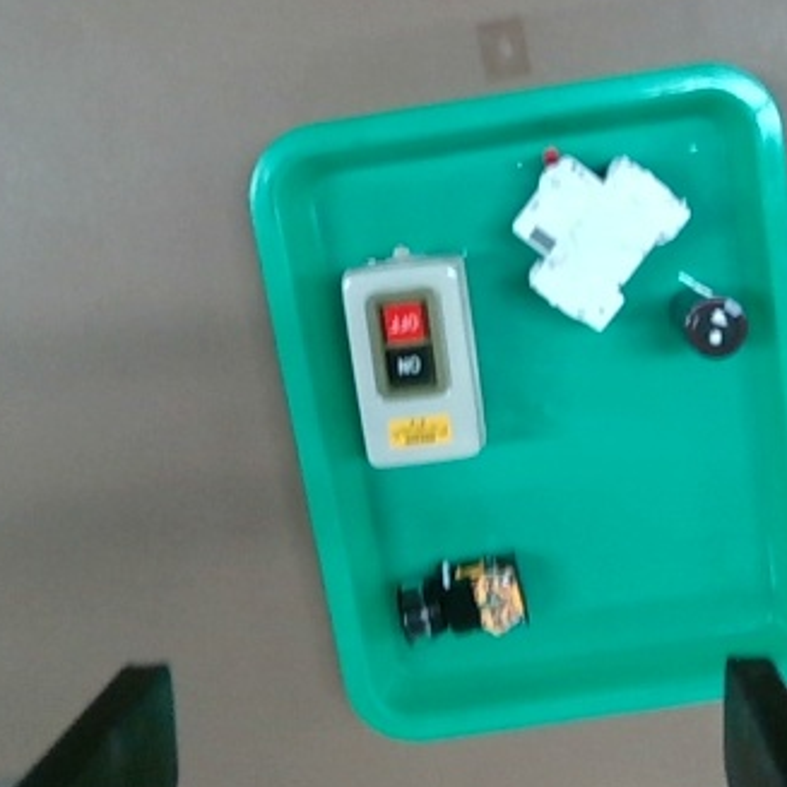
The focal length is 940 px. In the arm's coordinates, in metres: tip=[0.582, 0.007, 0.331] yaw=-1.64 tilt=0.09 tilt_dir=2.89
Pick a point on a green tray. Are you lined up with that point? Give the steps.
Green tray: pixel (747, 463)
Going straight down, the gripper lands at: (504, 330)
Gap right in the image ≈ 0.131 m
Gap up in the image ≈ -0.076 m
Image right, in the arm's axes = (cos(yaw), sin(yaw)) = (cos(-1.64), sin(-1.64)) = (-0.069, -0.998)
Image up, in the arm's axes = (-sin(yaw), cos(yaw)) = (0.998, -0.069)
Move = gap right · image right + gap up · image up = 0.131 · (-0.069, -0.998) + (-0.076) · (0.998, -0.069) = (-0.085, -0.125) m
Target = tip + move = (0.582, 0.007) + (-0.085, -0.125) = (0.497, -0.118) m
Length of the move = √((-0.085)² + (-0.125)²) = 0.151 m
Lined up (within 0.02 m)? 0.151 ≥ 0.02, so no
